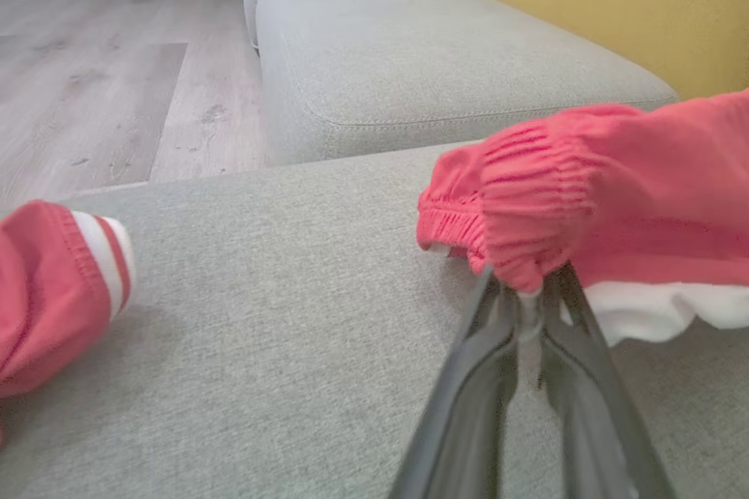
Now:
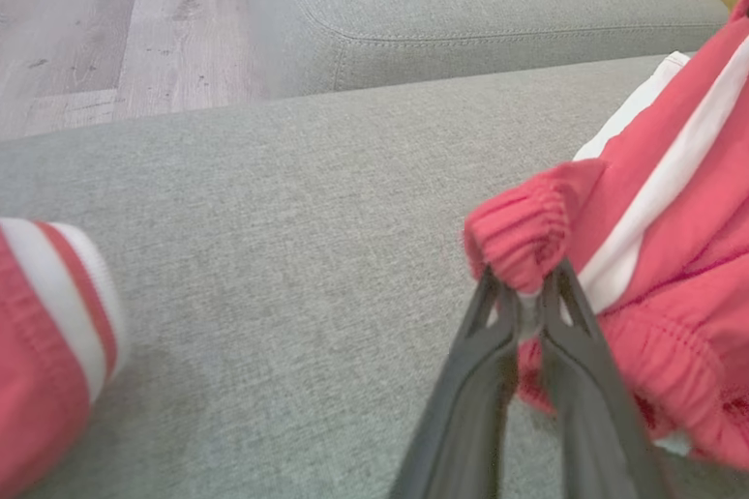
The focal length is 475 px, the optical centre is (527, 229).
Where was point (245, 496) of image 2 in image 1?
[199, 383]
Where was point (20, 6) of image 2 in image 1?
[69, 114]
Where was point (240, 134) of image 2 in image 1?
[232, 185]
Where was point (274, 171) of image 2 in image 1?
[252, 207]
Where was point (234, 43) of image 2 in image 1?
[254, 139]
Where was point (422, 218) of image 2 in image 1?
[352, 233]
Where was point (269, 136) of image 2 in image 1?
[252, 186]
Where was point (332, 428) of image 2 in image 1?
[263, 350]
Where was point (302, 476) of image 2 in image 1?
[238, 374]
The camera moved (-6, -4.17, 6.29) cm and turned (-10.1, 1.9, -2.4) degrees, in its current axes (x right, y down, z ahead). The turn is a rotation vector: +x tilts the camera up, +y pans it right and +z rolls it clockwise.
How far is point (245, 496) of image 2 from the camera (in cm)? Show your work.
Match in image 1: (199, 383)
Lens distortion: too large to triangulate
Depth by eye: about 10.8 cm
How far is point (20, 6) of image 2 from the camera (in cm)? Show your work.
Match in image 1: (69, 114)
Lens distortion: too large to triangulate
Depth by eye: about 102.3 cm
